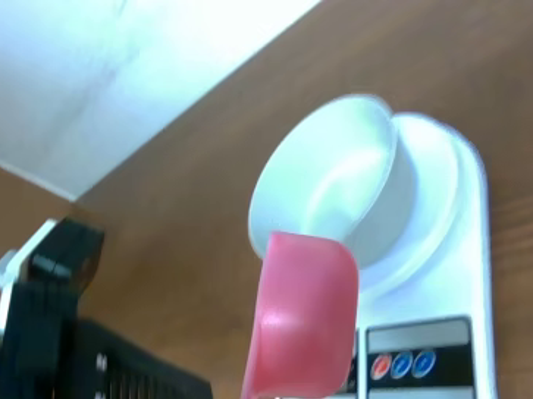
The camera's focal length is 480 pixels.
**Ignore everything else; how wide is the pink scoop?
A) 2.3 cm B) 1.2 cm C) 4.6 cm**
A

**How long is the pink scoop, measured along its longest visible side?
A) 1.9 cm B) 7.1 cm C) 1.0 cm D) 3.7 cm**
D

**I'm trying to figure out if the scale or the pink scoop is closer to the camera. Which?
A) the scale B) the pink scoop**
B

